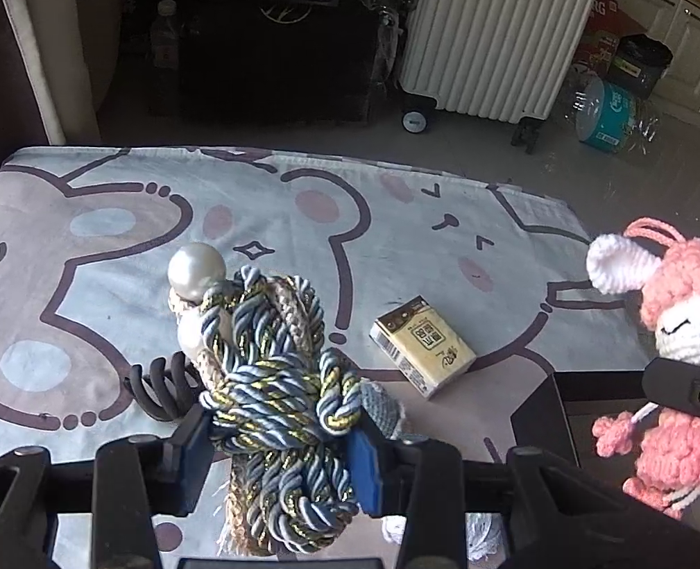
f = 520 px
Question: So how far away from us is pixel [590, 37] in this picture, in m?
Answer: The camera is 1.187m from pixel [590, 37].

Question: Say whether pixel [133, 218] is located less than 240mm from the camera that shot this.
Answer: nope

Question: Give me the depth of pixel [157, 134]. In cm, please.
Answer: About 83.4cm.

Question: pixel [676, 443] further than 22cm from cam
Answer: nope

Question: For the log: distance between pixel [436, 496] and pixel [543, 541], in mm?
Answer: Around 21mm, point to point.

